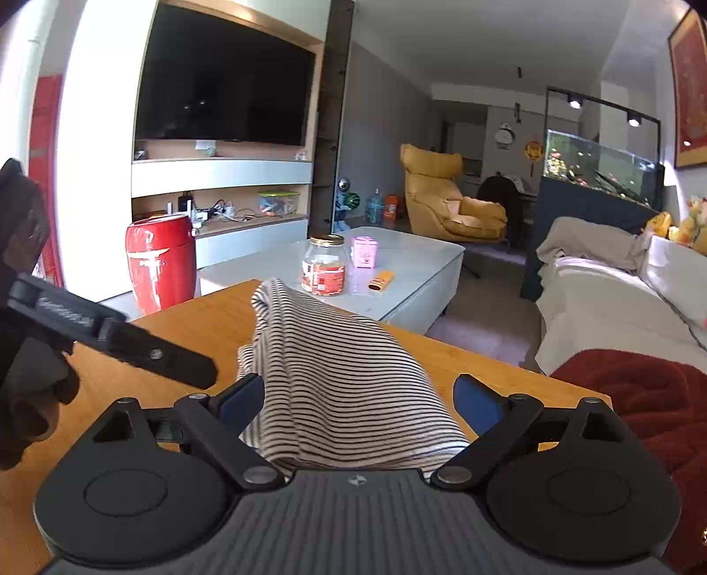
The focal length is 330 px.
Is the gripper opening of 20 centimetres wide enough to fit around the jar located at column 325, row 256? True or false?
True
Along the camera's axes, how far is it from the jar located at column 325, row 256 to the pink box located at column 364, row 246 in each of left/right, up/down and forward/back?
Right: 10.1 centimetres, then up: 6.5 centimetres, then forward: 24.2 centimetres
